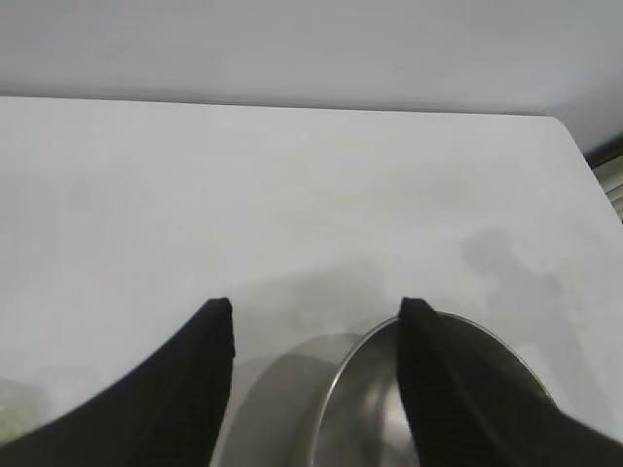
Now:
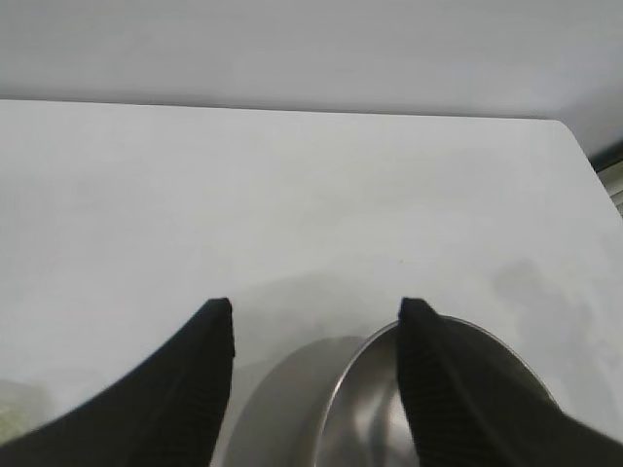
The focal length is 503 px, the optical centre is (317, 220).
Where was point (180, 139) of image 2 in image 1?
[176, 136]
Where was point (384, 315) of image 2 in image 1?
[379, 311]
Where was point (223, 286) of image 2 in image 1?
[221, 284]
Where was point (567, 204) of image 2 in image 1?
[563, 200]
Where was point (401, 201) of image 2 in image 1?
[398, 198]
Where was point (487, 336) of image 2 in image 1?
[482, 332]
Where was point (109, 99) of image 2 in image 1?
[105, 96]
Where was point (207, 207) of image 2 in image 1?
[204, 205]
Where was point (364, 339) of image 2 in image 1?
[361, 335]
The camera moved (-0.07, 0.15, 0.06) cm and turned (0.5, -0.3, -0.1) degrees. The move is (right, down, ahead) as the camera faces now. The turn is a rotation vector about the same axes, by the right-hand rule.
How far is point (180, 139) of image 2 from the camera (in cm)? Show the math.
In image 1: (176, 136)
Lens distortion: small
Without the rotation = (176, 136) rotated by (-0.5, 0.3, 0.1) degrees = (179, 140)
Disparity in x = 179 - 180 = -1 px, too small to triangulate
Estimated depth ≈ 39.7 cm
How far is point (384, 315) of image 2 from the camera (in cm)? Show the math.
In image 1: (379, 311)
Lens distortion: small
Without the rotation = (379, 311) rotated by (-0.5, 0.3, 0.1) degrees = (382, 316)
Disparity in x = 382 - 384 = -2 px, too small to triangulate
Estimated depth ≈ 41.4 cm
